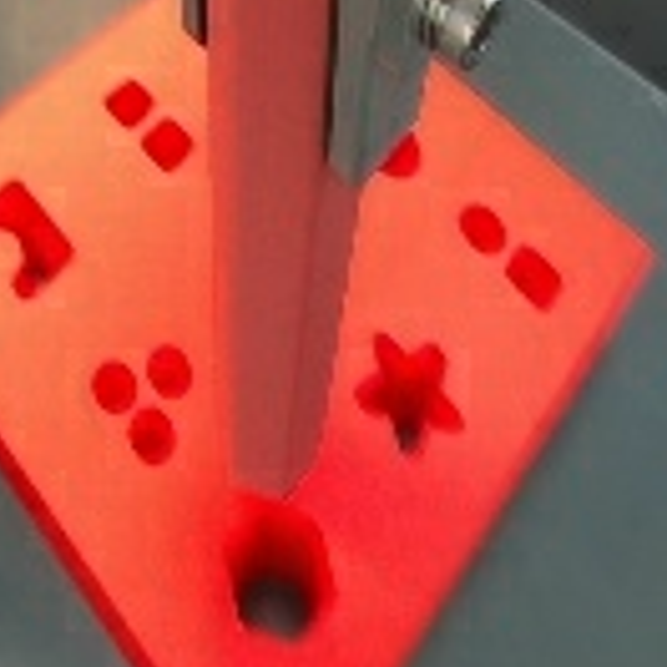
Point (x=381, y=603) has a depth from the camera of 26 centimetres.
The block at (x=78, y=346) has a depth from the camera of 28 centimetres.
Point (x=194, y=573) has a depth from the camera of 26 centimetres.
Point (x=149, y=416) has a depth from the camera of 28 centimetres.
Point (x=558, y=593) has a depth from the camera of 33 centimetres.
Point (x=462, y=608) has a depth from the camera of 32 centimetres.
